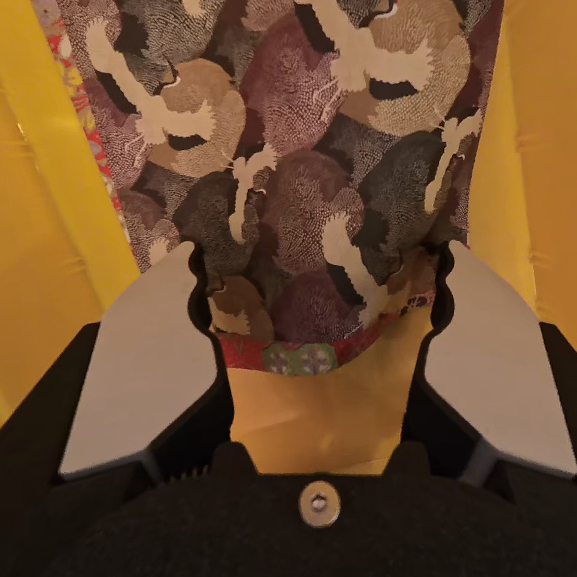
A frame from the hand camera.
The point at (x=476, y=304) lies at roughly 9 centimeters from the camera.
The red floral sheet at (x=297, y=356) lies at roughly 14 centimeters from the camera.
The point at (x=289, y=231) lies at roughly 12 centimeters from the camera.
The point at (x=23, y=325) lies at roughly 13 centimeters from the camera.
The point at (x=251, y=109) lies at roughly 11 centimeters from the camera.
